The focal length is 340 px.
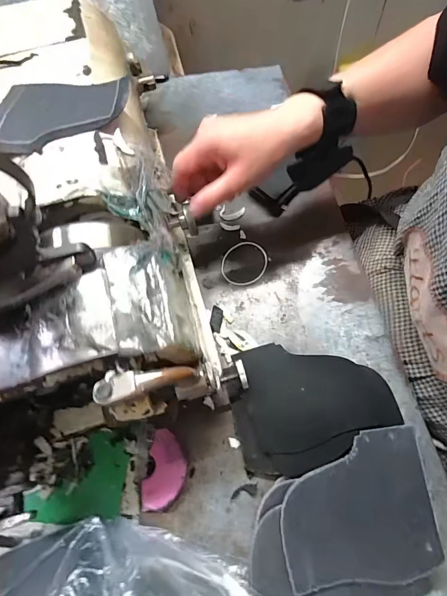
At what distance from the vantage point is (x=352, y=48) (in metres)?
0.650

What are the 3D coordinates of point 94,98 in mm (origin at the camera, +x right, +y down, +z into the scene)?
(-116, -182, 301)

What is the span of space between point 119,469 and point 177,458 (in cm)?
5.2

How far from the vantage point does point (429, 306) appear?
257 mm

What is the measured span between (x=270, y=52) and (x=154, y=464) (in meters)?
0.744

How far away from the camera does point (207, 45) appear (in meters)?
0.633

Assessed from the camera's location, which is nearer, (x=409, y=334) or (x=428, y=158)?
(x=409, y=334)

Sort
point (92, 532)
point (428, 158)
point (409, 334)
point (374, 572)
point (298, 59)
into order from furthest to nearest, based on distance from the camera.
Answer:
point (428, 158) → point (298, 59) → point (409, 334) → point (92, 532) → point (374, 572)

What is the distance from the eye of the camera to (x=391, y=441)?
0.922 ft

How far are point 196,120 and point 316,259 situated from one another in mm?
282

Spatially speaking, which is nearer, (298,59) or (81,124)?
(81,124)

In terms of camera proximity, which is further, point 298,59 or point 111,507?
point 298,59

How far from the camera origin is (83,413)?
0.323 meters

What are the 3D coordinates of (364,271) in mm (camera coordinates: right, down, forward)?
(157, -32, 369)

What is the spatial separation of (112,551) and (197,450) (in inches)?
3.46

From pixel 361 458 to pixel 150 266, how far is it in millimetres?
223

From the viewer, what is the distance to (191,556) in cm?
27.9

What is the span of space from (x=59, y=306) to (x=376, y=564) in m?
0.279

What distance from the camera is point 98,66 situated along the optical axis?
0.330m

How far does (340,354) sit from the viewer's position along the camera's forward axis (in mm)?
339

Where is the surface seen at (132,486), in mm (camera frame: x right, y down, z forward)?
(-75, 156, 315)

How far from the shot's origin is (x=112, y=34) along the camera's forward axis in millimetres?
393

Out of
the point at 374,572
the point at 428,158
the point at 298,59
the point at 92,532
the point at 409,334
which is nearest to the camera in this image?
the point at 374,572
